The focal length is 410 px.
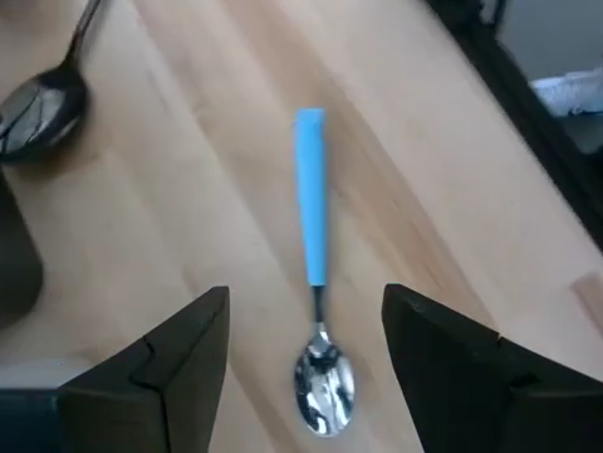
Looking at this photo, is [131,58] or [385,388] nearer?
[385,388]

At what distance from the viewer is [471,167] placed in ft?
0.711

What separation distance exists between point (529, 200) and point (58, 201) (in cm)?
24.8

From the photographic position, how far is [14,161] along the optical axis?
0.621 ft

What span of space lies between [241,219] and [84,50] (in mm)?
135

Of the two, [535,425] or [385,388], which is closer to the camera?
[535,425]

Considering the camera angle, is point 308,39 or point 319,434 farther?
point 308,39

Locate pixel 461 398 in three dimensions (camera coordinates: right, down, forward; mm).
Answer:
(27, 30, 72)

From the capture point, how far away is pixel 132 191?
213 millimetres

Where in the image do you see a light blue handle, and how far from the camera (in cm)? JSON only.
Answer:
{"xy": [313, 239], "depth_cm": 20.3}

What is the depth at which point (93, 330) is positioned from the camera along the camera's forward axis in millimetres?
202

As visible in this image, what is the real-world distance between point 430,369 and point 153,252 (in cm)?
16.4

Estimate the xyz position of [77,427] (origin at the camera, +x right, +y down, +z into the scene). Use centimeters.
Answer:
(-2.1, 1.9, 3.6)

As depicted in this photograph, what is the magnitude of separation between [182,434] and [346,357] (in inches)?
5.65

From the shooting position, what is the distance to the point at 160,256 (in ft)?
0.682

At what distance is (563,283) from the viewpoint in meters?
0.209

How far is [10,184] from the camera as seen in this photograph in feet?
0.696

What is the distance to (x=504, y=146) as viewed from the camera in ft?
0.717
